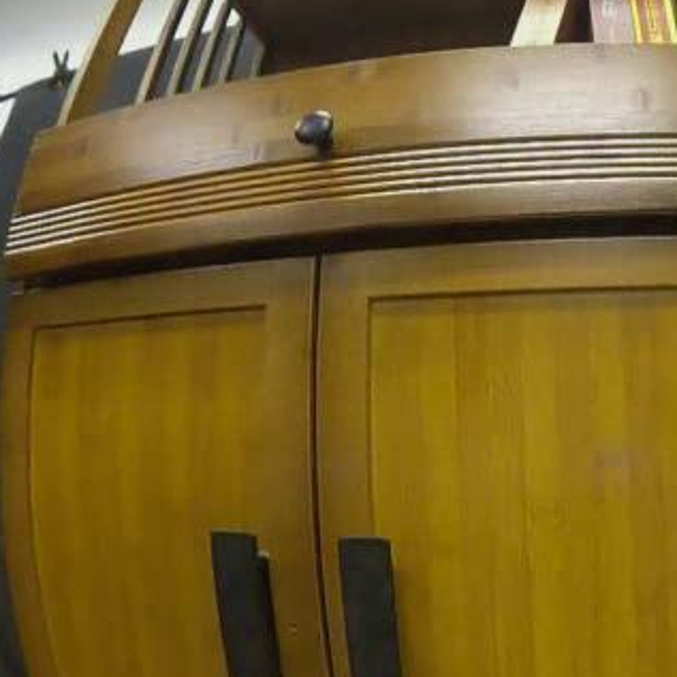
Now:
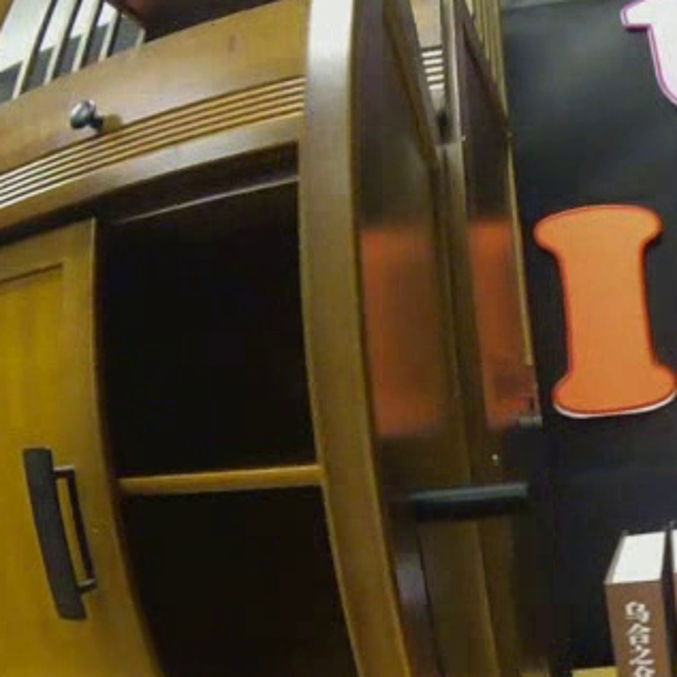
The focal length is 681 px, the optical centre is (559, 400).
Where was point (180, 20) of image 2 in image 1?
[324, 41]
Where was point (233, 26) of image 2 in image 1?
[493, 67]
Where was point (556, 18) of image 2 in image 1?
out of view
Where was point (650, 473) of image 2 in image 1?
out of view
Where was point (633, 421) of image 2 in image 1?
out of view
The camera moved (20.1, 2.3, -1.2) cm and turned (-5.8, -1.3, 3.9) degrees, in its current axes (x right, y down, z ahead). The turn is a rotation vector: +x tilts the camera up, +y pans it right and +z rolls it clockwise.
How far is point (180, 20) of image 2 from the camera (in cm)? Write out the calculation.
In image 1: (324, 41)
Lens distortion: too large to triangulate
Estimated depth ≈ 82.5 cm
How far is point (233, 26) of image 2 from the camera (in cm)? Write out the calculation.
In image 1: (493, 67)
Lens distortion: too large to triangulate
Estimated depth ≈ 40.5 cm
